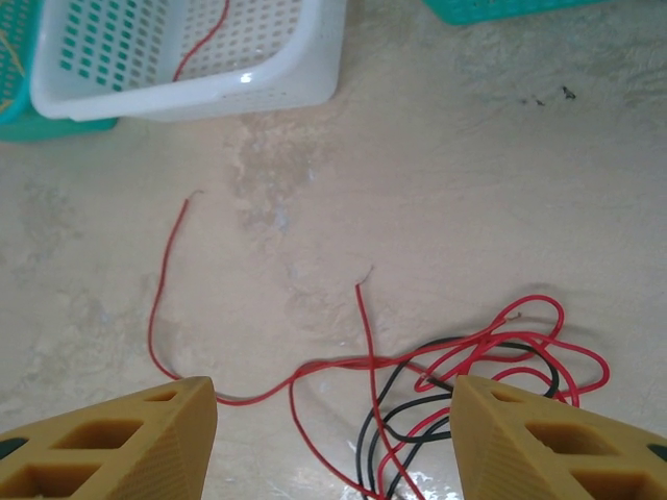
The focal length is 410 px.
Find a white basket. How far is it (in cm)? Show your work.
Pixel: (109, 54)
Endpoints: (34, 60), (339, 60)
Apparent span = 339 − 34 = 305 px
Actual span ≈ 24.7 cm
Depth = focal length × actual span / apparent span = 410 × 24.7 / 305 = 33.2 cm
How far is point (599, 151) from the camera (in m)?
0.24
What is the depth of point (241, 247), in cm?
34.7
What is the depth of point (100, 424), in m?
0.07
